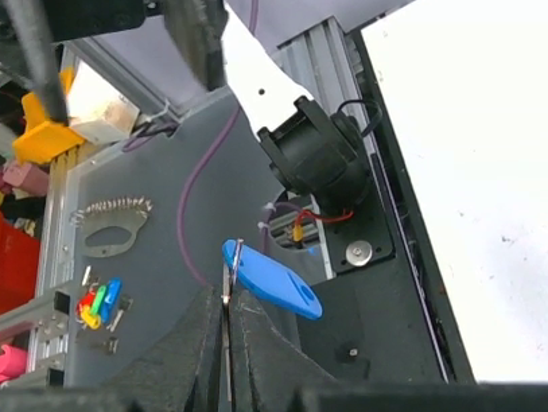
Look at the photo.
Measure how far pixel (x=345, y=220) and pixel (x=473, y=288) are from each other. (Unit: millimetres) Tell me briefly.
About 157 millimetres, straight-line.

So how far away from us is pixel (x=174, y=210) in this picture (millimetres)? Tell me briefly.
Roughly 762 millimetres.

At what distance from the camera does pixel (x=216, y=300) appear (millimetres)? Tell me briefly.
Roughly 133 millimetres.

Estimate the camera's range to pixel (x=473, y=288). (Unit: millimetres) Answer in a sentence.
The camera is 506 millimetres from pixel (x=473, y=288).

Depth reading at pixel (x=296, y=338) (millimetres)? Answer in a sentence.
The depth is 572 millimetres.

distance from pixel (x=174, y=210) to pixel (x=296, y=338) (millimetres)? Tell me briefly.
Roughly 289 millimetres.

